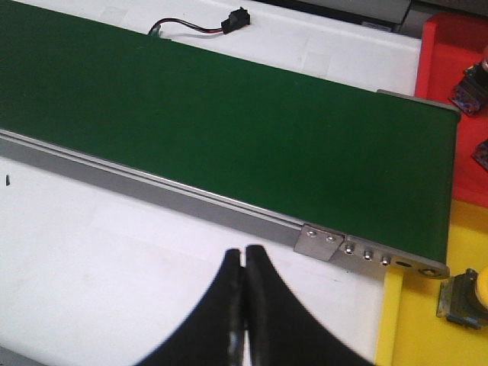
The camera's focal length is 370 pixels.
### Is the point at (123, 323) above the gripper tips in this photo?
No.

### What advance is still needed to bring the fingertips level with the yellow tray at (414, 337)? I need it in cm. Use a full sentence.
The remaining forward travel before the fingers are even with the yellow tray at (414, 337) is 15.6 cm.

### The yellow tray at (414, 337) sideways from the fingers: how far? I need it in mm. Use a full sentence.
Seen from the wrist camera, the yellow tray at (414, 337) is offset from the fingertips by 143 mm to the right.

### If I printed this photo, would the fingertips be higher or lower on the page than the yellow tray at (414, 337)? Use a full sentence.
The fingertips are higher in the photo.

